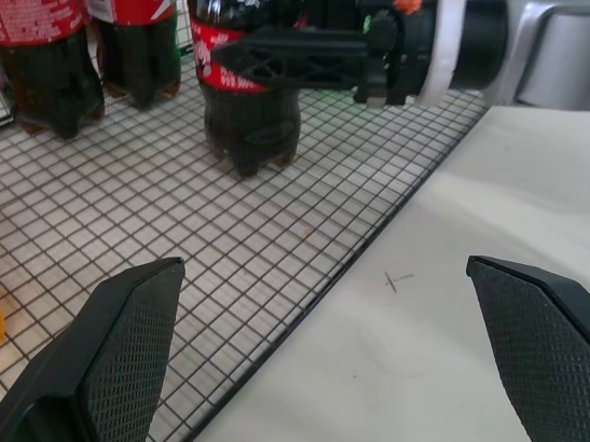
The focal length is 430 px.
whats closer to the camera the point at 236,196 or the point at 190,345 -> the point at 190,345
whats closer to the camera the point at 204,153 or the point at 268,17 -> the point at 268,17
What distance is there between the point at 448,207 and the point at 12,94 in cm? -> approx. 28.3 cm
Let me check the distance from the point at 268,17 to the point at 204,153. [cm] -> approx. 11.7 cm
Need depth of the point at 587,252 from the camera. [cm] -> approx. 26.0 cm
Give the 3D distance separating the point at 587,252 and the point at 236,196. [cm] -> approx. 21.8 cm
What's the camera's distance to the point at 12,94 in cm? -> approx. 25.8 cm
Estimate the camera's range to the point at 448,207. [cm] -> approx. 27.8 cm
